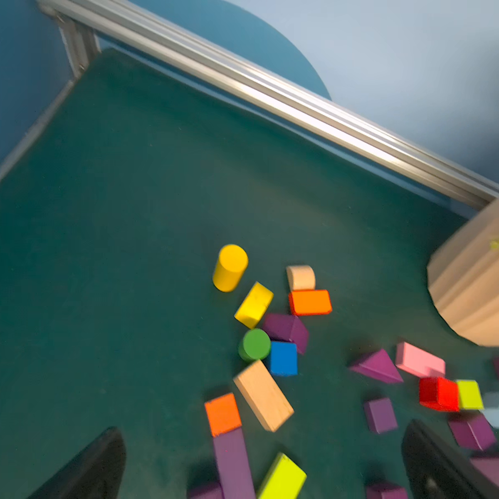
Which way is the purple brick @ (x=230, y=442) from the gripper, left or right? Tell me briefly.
Left, that's it.
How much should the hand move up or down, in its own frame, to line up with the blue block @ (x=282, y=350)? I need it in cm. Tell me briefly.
Move 11.7 centimetres down.
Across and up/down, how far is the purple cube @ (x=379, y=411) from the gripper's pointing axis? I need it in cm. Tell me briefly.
Shift 13.4 centimetres right and 18.7 centimetres down.
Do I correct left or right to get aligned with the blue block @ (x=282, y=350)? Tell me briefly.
Looks like right.
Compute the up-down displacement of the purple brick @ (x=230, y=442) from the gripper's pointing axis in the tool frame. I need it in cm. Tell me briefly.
Moving 16.9 centimetres down aligns it.
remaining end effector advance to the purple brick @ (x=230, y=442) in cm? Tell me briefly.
Looks like 10.7 centimetres.
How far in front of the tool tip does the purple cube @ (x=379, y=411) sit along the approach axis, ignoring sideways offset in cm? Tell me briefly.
15.3 centimetres forward.
